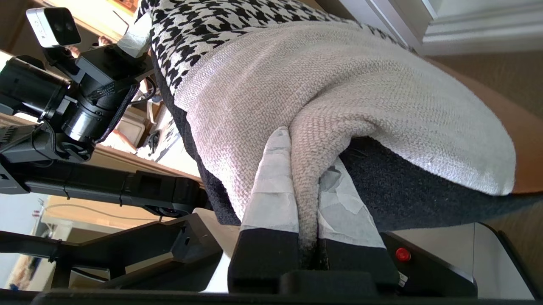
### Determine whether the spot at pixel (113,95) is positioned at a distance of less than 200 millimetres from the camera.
no

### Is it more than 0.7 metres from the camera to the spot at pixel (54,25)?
no

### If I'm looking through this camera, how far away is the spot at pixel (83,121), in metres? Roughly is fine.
~0.37 metres

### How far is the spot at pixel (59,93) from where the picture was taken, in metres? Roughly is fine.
~0.35 metres

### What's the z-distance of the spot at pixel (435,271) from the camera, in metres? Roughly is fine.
~0.51 metres

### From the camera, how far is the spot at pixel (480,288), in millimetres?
~460 millimetres

